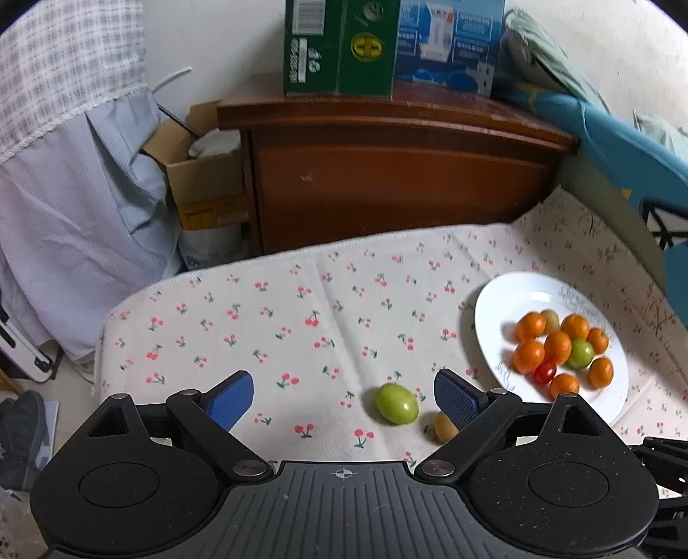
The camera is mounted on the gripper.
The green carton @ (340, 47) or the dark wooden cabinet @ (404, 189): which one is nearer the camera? The green carton, by the look of it.
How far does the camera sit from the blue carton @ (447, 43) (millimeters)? Roughly 422mm.
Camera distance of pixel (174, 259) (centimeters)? That's 53.5cm.
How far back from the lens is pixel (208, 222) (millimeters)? 518mm, roughly.
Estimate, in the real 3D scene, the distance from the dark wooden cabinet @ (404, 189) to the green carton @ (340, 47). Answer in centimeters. Around 20.0cm.
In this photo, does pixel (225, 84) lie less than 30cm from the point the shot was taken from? no
